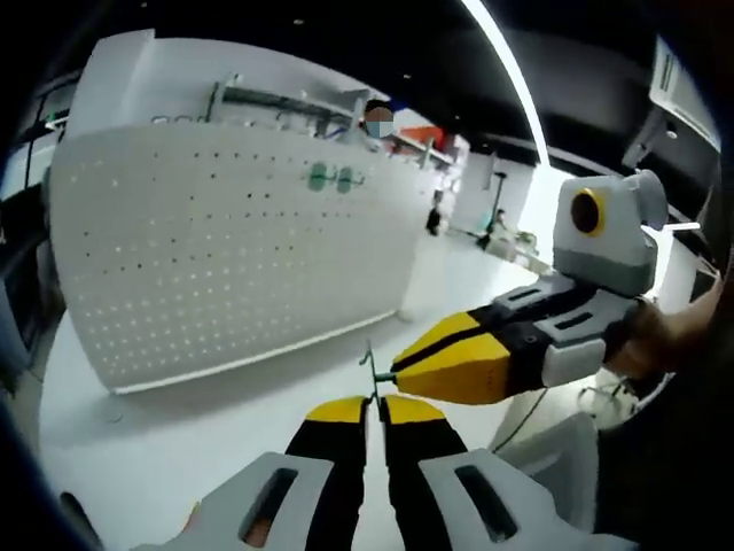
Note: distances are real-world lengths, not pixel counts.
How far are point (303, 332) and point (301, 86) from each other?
9.827 ft

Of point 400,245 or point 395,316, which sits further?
point 395,316

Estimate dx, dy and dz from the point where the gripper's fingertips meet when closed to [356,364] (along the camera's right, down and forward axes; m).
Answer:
(-0.025, 0.109, 0.324)

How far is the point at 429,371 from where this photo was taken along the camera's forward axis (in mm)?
91

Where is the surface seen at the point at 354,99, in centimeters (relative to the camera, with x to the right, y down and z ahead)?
(-18.5, -219.4, 235.4)

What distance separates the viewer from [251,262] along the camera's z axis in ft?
1.044

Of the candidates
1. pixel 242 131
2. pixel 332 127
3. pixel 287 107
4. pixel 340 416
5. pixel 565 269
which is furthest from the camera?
pixel 332 127

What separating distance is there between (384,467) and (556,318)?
0.295 metres

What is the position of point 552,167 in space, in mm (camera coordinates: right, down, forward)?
(3962, -2475, 3774)

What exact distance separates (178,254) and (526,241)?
13.282ft

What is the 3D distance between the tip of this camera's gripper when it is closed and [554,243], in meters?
0.147

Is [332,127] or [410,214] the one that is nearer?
[410,214]

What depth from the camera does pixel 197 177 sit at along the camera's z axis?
0.707 feet

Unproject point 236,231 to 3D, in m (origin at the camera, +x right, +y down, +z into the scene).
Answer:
(-0.176, -0.065, 0.283)

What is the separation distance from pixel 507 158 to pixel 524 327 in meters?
6.011

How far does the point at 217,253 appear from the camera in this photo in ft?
0.901

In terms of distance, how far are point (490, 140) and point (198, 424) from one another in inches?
224.26

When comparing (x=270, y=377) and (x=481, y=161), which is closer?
(x=270, y=377)

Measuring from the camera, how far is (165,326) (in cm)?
24.8

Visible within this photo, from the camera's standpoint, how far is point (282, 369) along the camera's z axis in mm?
391

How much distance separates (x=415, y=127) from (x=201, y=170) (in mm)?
4485

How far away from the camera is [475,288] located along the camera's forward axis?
979 mm

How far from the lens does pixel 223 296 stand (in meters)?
0.304

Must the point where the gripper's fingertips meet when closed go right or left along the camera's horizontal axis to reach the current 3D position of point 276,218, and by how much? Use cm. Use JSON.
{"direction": "left", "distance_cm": 12.9}

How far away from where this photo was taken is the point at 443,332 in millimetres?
114

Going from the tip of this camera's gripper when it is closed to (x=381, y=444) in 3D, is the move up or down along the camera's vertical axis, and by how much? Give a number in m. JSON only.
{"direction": "down", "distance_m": 0.185}

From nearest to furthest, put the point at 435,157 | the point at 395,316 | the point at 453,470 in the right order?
the point at 453,470 → the point at 395,316 → the point at 435,157
